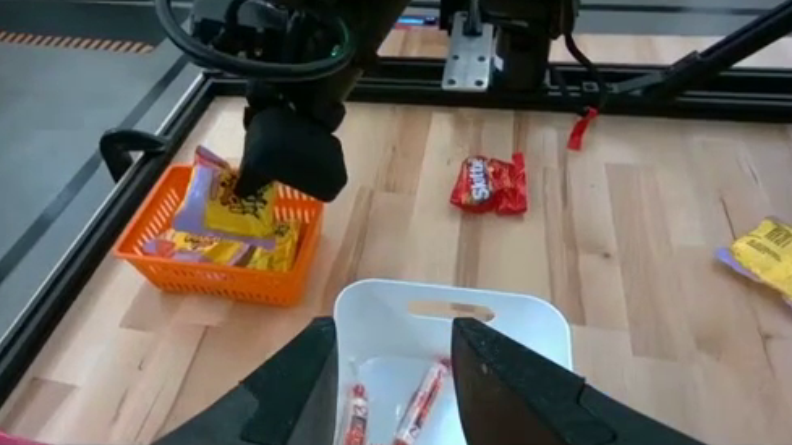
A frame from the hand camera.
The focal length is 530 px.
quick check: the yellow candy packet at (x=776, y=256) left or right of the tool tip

Right.

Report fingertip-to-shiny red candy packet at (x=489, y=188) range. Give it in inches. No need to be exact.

15 inches.

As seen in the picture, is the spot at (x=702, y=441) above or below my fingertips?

In the picture, the spot at (x=702, y=441) is below the fingertips.

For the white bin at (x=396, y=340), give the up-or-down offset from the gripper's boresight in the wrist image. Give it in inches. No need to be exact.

I'd say 5 inches down.

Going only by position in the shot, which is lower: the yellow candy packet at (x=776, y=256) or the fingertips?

In the shot, the fingertips appear lower than the yellow candy packet at (x=776, y=256).

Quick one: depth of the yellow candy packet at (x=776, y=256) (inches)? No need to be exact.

Approximately 16 inches.

